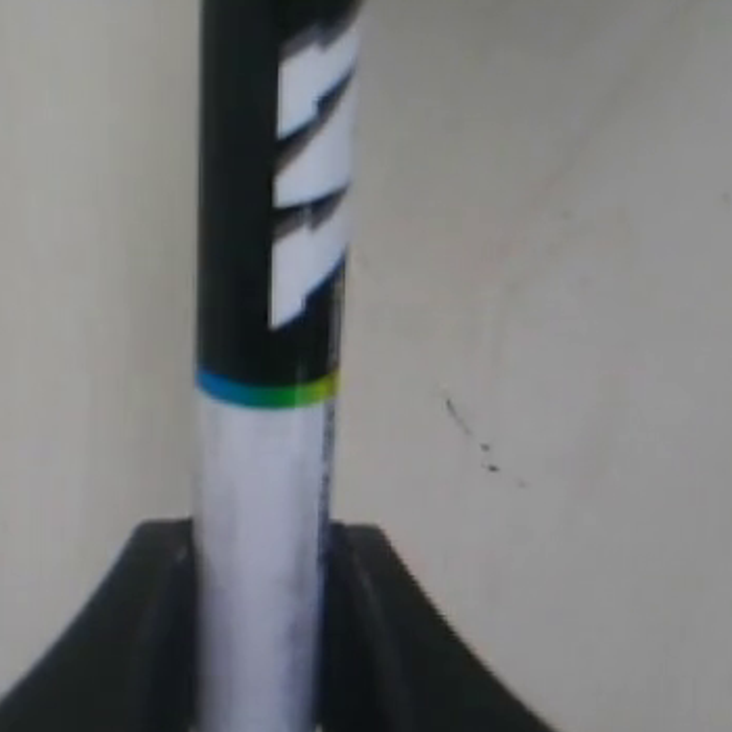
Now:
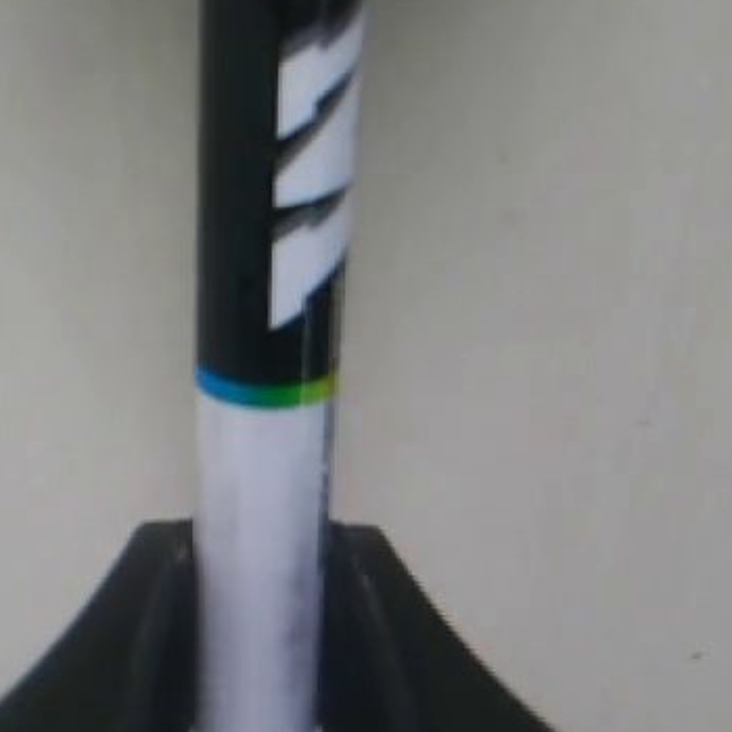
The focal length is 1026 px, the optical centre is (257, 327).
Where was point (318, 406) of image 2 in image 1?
moved
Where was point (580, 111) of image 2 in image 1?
out of view
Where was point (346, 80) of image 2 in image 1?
moved
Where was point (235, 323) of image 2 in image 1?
moved
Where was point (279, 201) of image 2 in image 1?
moved
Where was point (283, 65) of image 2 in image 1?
moved
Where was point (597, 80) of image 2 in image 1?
out of view
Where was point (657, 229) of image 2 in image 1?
out of view
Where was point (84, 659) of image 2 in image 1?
on the gripper
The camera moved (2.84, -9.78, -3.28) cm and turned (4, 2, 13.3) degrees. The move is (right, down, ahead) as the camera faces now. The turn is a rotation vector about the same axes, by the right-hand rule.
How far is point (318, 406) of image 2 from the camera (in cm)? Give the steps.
Match in image 1: it moved, so can't triangulate
Depth by eye ≈ 9.6 cm
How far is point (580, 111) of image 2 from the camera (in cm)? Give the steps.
Match in image 1: out of view, so can't triangulate
Depth by eye ≈ 13.7 cm
